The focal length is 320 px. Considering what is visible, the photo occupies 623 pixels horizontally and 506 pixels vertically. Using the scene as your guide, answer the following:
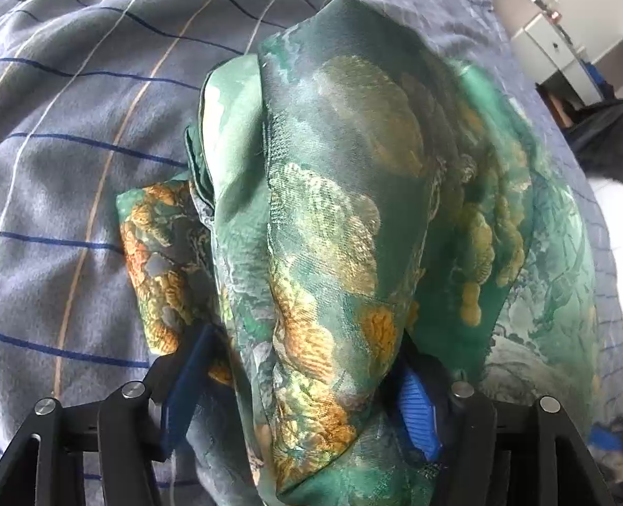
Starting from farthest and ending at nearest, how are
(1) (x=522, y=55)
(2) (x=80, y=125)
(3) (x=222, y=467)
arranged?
(1) (x=522, y=55) → (2) (x=80, y=125) → (3) (x=222, y=467)

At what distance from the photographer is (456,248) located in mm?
130

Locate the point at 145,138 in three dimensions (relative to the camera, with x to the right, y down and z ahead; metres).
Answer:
(-0.079, -0.054, 0.131)

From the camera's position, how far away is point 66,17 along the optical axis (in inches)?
4.11

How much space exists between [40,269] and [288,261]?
105mm

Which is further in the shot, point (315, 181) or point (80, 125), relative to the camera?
point (80, 125)

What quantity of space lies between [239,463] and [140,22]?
0.23 m

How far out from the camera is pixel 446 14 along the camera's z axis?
543mm

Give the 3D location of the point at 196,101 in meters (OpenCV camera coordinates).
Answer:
(-0.060, -0.081, 0.150)

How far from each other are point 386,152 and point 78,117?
0.15 metres

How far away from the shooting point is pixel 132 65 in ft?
0.45

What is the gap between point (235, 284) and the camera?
0.303 feet

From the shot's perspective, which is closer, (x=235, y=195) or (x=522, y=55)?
(x=235, y=195)

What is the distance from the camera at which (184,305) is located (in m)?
0.11

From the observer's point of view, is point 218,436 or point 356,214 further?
point 218,436

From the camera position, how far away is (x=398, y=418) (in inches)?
3.26

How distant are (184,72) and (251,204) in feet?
0.38

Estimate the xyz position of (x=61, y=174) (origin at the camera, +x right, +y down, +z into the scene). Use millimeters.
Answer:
(-112, -35, 108)

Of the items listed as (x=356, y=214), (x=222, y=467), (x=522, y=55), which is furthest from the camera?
(x=522, y=55)

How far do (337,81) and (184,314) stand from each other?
93mm

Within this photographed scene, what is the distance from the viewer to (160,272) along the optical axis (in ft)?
0.37

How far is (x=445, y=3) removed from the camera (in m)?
0.62

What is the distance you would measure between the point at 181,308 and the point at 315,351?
61 mm
